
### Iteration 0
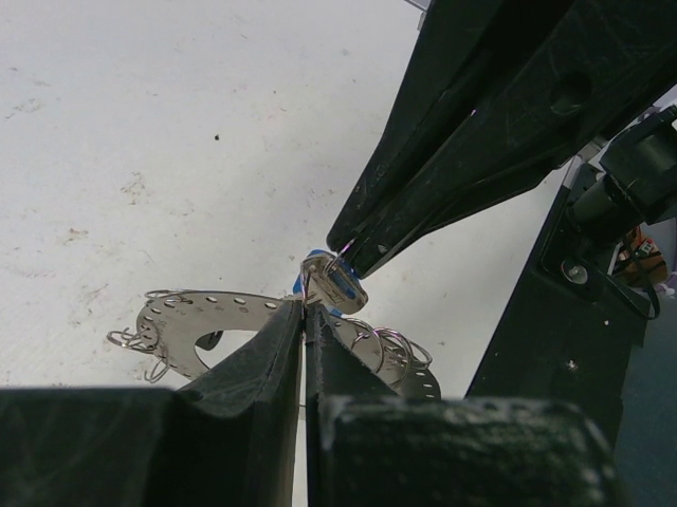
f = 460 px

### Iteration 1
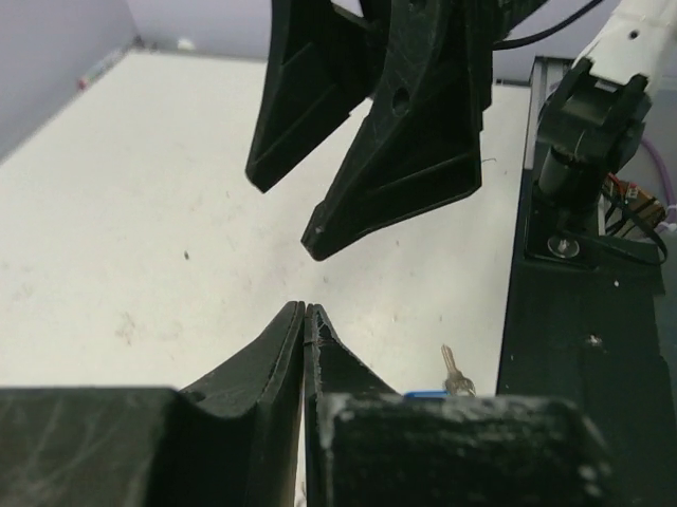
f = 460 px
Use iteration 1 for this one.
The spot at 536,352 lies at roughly 41 centimeters from the camera.
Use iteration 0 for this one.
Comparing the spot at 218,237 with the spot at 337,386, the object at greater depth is the spot at 218,237.

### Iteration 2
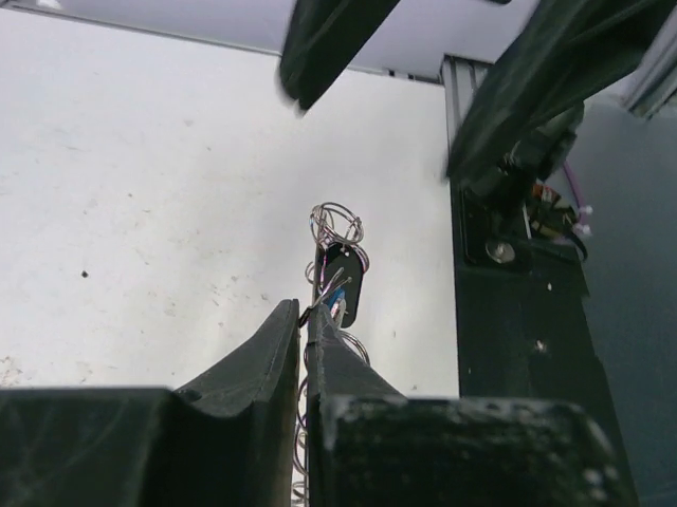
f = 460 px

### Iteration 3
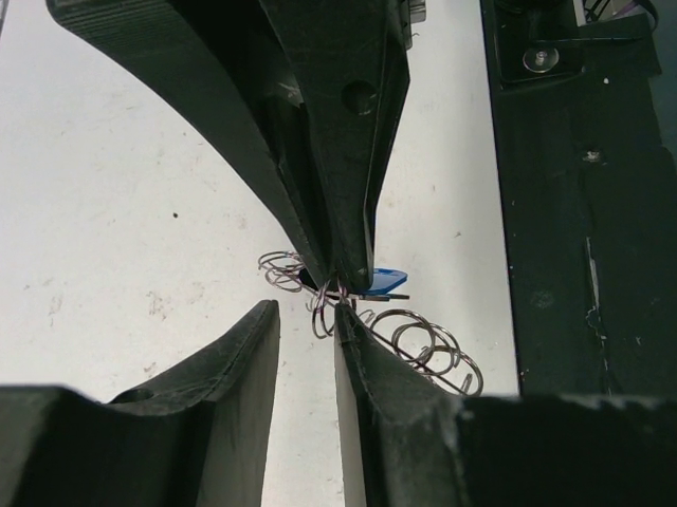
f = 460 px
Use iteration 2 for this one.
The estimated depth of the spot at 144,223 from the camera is 44 centimeters.
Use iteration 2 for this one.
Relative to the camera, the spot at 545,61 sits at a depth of 10 centimeters.

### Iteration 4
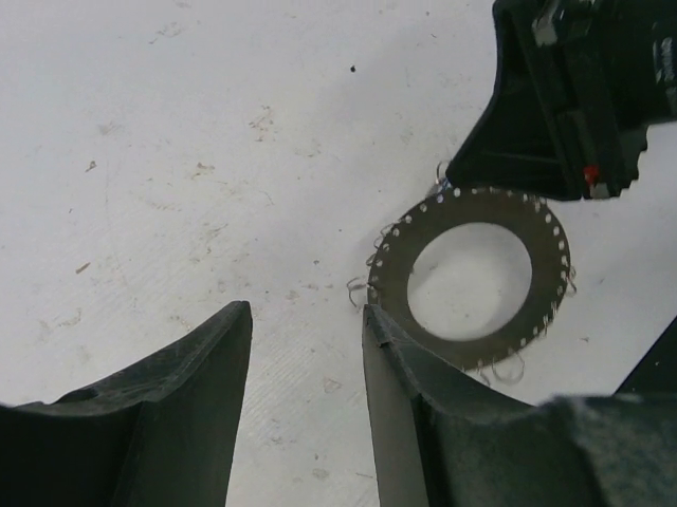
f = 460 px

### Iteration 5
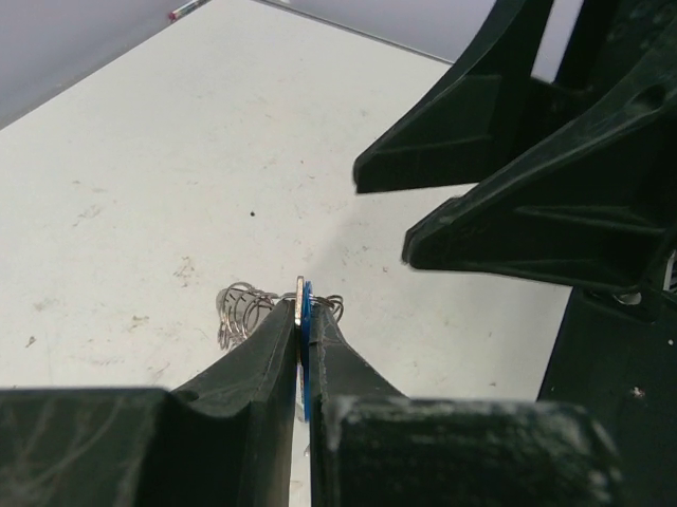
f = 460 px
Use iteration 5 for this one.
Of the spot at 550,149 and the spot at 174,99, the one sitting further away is the spot at 174,99.
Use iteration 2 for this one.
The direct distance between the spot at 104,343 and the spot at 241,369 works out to 33 centimeters.
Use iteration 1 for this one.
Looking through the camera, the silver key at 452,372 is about 40 centimeters away.
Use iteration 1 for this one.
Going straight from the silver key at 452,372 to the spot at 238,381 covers 35 centimeters.
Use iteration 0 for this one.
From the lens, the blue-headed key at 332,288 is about 15 centimeters away.
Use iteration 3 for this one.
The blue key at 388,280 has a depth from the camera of 18 centimeters.
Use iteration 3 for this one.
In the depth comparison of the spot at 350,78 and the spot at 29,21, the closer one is the spot at 350,78.
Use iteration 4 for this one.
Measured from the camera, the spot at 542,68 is 18 centimeters away.
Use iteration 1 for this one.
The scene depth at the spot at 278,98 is 21 centimeters.
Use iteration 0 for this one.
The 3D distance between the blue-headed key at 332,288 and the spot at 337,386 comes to 7 centimeters.
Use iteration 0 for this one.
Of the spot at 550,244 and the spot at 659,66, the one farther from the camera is the spot at 550,244.
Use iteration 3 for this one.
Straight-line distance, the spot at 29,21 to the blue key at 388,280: 81 centimeters.
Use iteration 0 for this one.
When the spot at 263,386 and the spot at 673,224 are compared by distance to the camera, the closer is the spot at 263,386.
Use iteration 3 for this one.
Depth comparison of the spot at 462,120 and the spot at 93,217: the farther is the spot at 93,217.
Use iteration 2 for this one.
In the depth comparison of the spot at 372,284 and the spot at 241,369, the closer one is the spot at 241,369.
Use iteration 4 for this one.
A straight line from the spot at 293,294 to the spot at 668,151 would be 35 centimeters long.
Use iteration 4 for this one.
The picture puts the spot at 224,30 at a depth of 44 centimeters.
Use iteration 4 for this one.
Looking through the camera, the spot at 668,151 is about 41 centimeters away.
